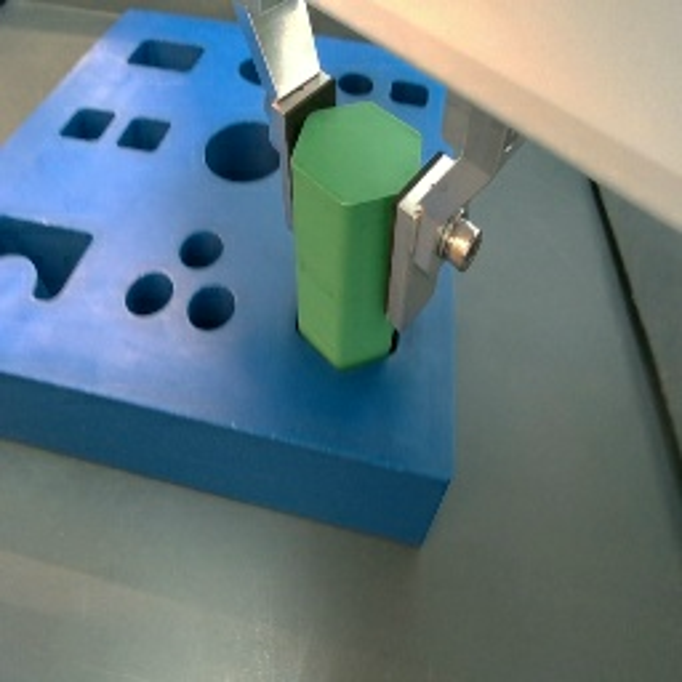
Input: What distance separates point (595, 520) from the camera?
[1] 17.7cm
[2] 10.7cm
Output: [1]
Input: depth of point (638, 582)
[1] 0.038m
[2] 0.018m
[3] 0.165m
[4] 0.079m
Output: [3]
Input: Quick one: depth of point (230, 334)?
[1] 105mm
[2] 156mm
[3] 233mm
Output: [2]
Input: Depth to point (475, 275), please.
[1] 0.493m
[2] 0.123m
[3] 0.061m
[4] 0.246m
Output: [4]
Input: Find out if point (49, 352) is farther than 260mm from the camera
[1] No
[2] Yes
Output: [1]
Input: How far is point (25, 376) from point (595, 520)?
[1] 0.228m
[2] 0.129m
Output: [1]
